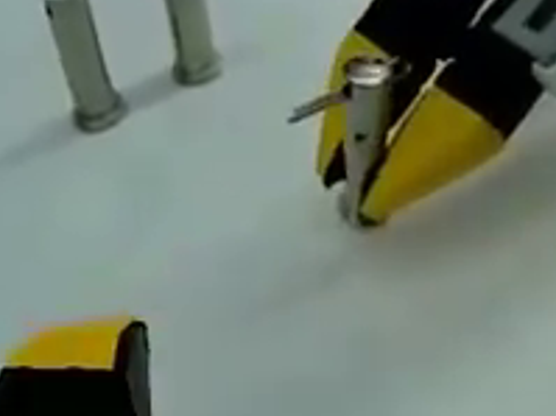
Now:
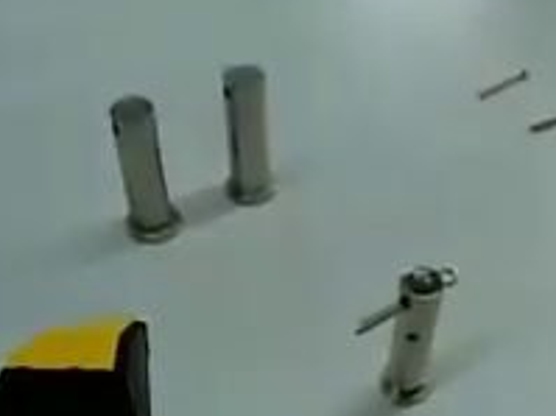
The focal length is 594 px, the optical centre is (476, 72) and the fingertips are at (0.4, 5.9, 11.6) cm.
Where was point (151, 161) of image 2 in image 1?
[90, 47]
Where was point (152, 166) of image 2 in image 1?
[91, 52]
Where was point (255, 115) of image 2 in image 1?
out of view
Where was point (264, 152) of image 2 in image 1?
[205, 28]
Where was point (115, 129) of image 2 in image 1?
[50, 15]
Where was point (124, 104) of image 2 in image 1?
out of view
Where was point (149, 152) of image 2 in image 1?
[87, 38]
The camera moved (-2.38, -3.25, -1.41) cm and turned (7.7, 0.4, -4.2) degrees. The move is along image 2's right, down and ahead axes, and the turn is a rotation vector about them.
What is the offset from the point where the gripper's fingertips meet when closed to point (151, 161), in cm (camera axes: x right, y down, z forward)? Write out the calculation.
In image 1: (90, 47)
Lens distortion: too large to triangulate
Depth: about 21.4 cm
Right of the camera: about -13.2 cm
Down from the camera: about 3.6 cm
Offset = (right, down, depth) - fingertips = (-13.2, 3.6, 21.4) - (0.4, 5.9, 11.6) = (-13.6, -2.3, 9.8) cm
If I closed now, would that point be between the fingertips? no
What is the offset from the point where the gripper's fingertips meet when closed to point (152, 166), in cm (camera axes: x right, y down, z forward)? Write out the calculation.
In image 1: (91, 52)
Lens distortion: too large to triangulate
Depth: about 21.6 cm
Right of the camera: about -13.3 cm
Down from the camera: about 3.9 cm
Offset = (right, down, depth) - fingertips = (-13.3, 3.9, 21.6) - (0.4, 5.9, 11.6) = (-13.7, -2.0, 10.0) cm
If I closed now, would that point be between the fingertips? no
